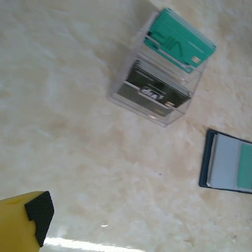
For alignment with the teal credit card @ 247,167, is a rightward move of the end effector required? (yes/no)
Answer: yes
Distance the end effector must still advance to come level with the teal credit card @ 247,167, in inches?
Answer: 10.3
